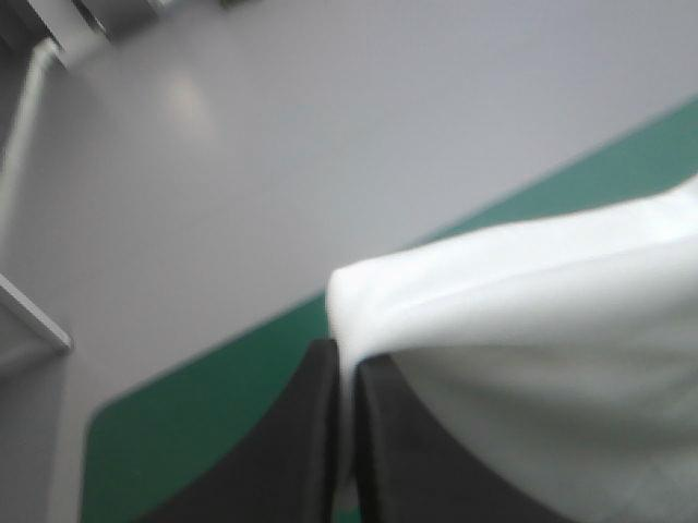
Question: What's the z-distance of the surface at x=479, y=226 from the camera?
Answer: 69.6 cm.

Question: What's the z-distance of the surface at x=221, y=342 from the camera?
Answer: 72.4 cm.

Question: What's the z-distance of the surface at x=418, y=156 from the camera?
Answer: 85.5 cm.

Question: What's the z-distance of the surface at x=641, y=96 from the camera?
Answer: 76.6 cm.

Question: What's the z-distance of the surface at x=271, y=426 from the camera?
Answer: 8.1 cm.

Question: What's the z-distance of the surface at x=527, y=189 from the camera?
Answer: 70.9 cm.

